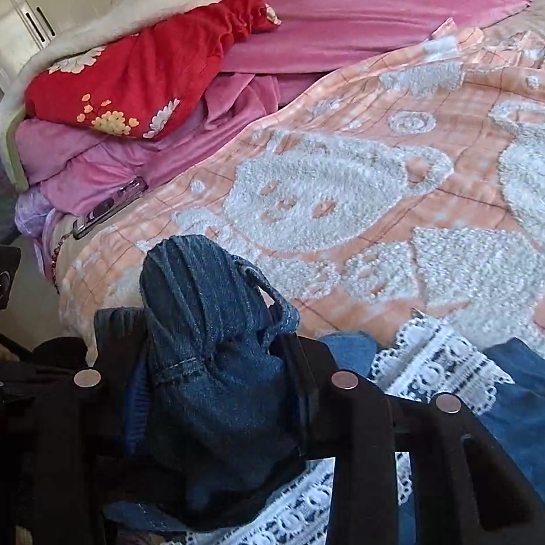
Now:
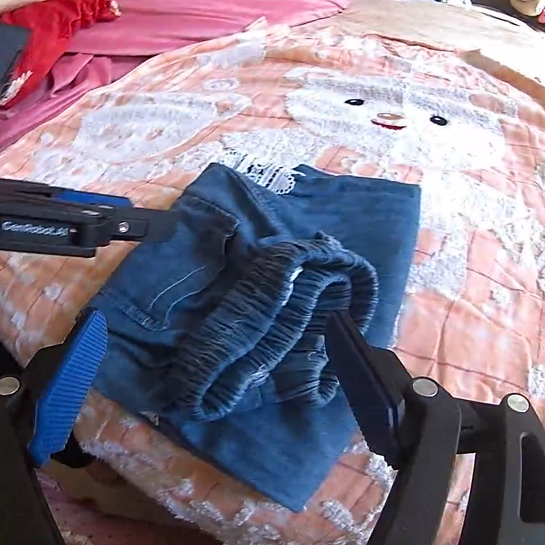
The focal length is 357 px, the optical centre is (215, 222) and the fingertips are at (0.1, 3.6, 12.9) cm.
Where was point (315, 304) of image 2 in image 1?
out of view
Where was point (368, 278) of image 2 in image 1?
out of view
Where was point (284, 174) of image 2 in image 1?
[486, 367]
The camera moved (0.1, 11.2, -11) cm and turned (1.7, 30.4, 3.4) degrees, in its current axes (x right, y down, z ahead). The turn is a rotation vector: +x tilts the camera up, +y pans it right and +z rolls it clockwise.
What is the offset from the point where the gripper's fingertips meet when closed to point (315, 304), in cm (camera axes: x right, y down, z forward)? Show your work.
Same point in image 1: out of view, so can't triangulate
Depth ~ 18.5 cm
Right of the camera ~ 5.4 cm
Down from the camera ~ 4.4 cm
Offset = (right, down, depth) - fingertips = (5.4, 4.4, 18.5) - (0.1, 3.6, 12.9) = (5.3, 0.8, 5.6) cm
Between the fingers? no
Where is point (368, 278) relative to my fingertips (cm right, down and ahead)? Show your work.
Same point in image 1: out of view, so can't triangulate
Depth ~ 18.2 cm
Right of the camera ~ 8.4 cm
Down from the camera ~ 3.1 cm
Offset = (right, down, depth) - fingertips = (8.4, 3.1, 18.2) - (0.1, 3.6, 12.9) = (8.3, -0.5, 5.3) cm
Between the fingers? no
